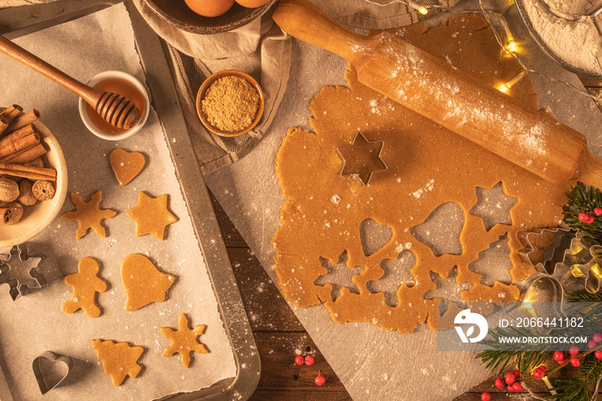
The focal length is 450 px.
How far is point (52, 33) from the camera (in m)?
0.43
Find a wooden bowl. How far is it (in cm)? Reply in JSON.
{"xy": [208, 84], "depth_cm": 44.3}
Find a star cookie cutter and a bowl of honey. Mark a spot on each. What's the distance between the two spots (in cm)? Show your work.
Star cookie cutter: at (361, 158), depth ≈ 45.5 cm
Bowl of honey: at (118, 88), depth ≈ 43.0 cm
Difference across the image ≈ 24.5 cm
Depth difference = 45.5 - 43.0 = 2.5 cm
Distance = √(difference across the image² + depth difference²) = √(24.5² + 2.5²) = 24.6 cm
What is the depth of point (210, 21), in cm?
37.7
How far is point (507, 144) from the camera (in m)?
0.43
